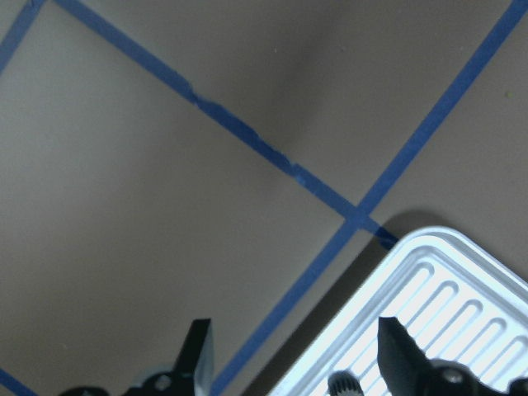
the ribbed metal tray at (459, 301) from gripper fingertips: 5.5 inches
